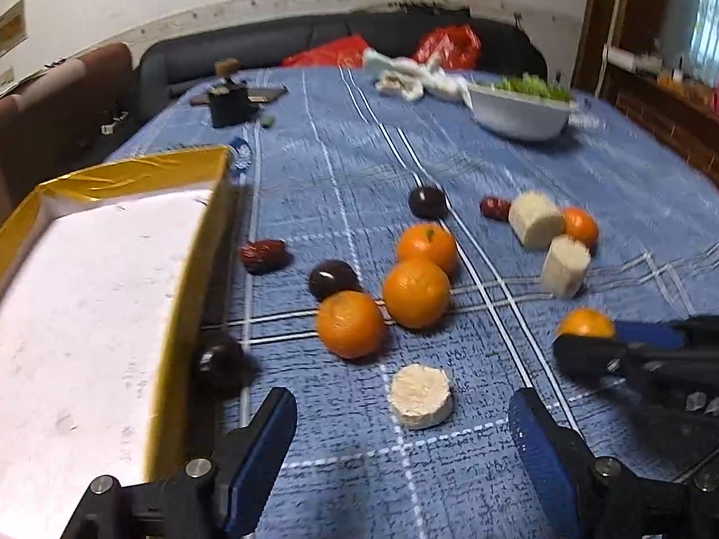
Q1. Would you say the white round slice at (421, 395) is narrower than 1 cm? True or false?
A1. False

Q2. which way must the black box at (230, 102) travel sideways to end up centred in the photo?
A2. Right

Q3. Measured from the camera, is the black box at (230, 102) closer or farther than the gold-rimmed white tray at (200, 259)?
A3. Farther

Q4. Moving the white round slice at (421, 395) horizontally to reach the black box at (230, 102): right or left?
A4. Left

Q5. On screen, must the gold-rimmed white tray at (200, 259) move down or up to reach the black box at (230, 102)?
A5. Up

